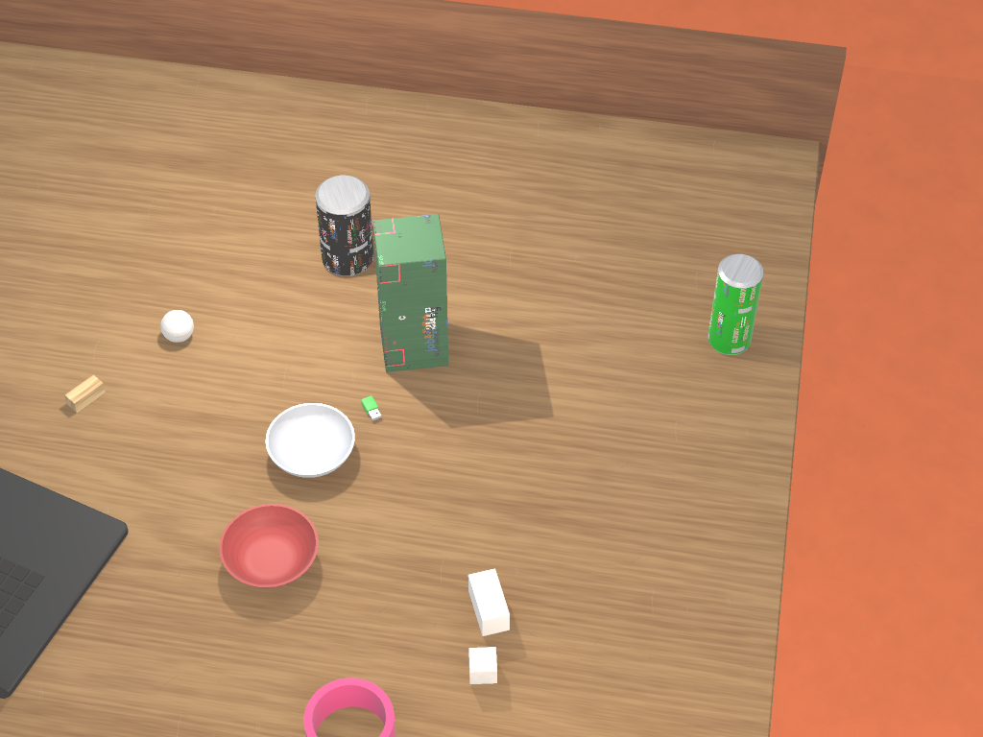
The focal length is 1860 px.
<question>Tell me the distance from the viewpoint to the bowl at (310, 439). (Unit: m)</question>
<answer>2.18 m</answer>
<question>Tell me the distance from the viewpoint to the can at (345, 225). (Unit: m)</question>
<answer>2.26 m</answer>
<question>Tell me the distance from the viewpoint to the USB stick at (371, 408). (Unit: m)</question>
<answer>2.20 m</answer>
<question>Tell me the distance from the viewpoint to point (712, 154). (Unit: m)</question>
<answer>2.48 m</answer>
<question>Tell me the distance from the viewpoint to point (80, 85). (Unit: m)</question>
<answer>2.55 m</answer>
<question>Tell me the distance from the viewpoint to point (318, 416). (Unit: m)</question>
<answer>2.19 m</answer>
